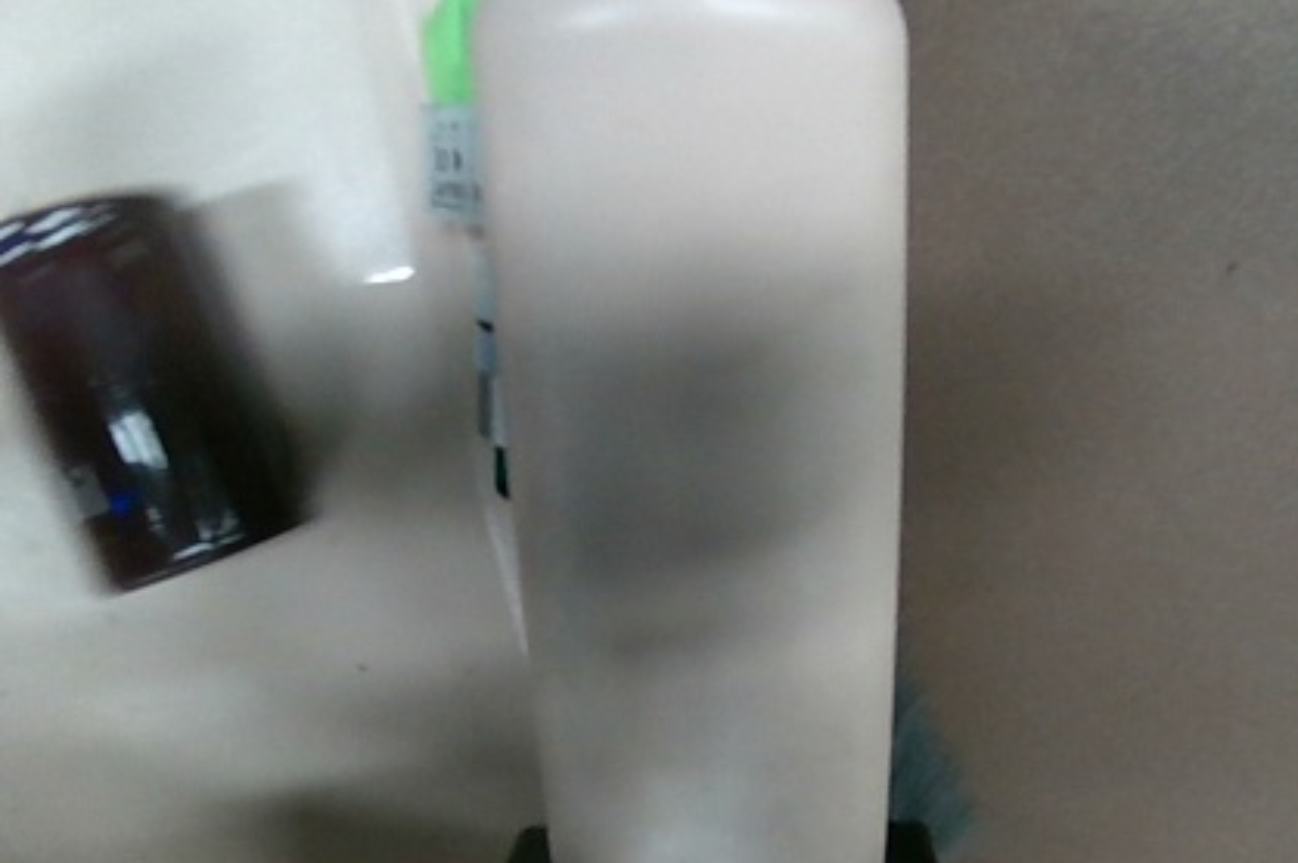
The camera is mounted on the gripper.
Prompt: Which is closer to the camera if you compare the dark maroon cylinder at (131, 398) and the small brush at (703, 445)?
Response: small brush

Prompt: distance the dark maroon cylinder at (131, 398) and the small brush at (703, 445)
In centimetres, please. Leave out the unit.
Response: 10.2

